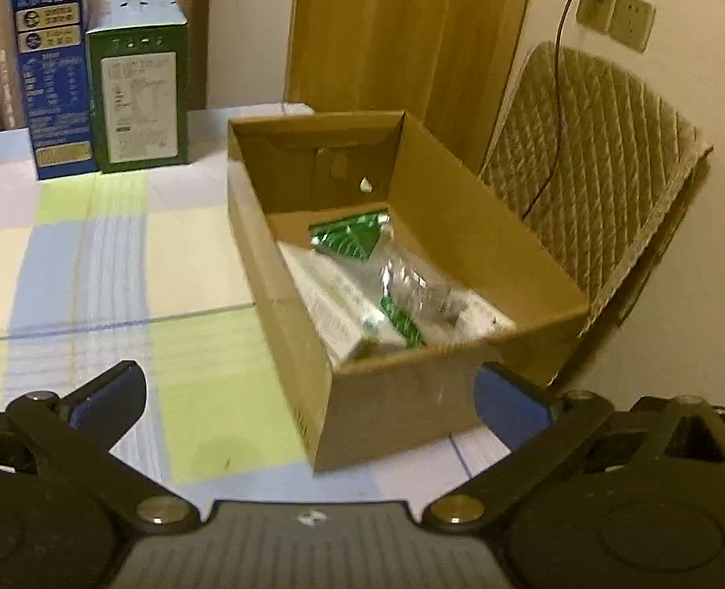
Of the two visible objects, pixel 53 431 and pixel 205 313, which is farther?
pixel 205 313

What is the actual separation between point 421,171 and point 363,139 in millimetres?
76

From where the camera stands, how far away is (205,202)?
58.5 cm

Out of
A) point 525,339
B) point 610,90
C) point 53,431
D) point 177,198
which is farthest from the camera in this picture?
point 610,90

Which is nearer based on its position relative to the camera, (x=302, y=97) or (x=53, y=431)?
(x=53, y=431)

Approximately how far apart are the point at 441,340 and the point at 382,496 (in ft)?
0.478

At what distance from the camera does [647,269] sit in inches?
30.44

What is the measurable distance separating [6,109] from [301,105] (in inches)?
43.45

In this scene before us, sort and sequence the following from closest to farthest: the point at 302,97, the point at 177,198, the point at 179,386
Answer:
the point at 179,386
the point at 177,198
the point at 302,97

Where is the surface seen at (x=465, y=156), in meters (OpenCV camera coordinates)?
(0.237, -0.309, 1.095)

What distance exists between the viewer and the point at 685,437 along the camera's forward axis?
84 millimetres

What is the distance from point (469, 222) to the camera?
486 mm

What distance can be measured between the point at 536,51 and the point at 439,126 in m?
0.266

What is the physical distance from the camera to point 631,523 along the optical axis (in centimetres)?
5.6

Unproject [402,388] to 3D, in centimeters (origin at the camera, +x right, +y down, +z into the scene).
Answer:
(2.6, 6.0, 31.4)

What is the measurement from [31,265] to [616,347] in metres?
0.958

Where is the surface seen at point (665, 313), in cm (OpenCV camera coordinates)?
(53.5, 4.6, 76.9)

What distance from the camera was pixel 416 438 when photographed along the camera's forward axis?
37.9cm

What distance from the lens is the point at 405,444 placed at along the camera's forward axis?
14.91 inches

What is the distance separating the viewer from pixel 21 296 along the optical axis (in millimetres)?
423

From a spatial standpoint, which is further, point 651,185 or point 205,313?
point 651,185

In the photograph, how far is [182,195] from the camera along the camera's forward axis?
59.0 centimetres

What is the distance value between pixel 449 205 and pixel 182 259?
0.287m
